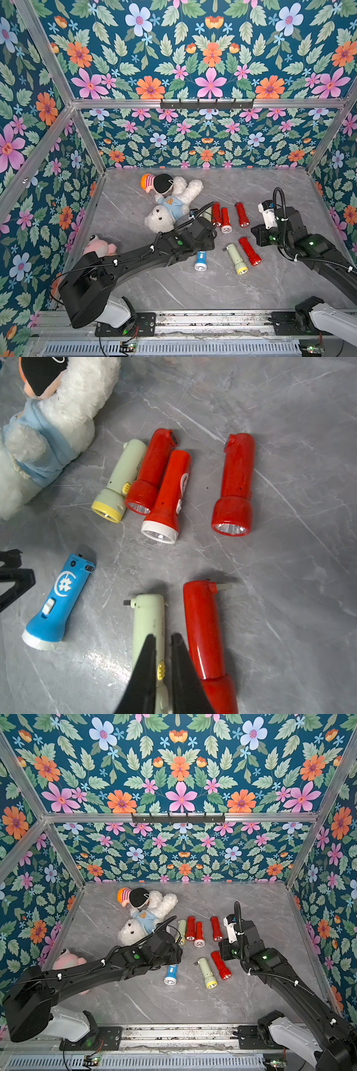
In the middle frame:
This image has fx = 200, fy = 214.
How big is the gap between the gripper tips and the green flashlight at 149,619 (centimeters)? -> The fingertips are 14.0 centimetres from the green flashlight at 149,619.
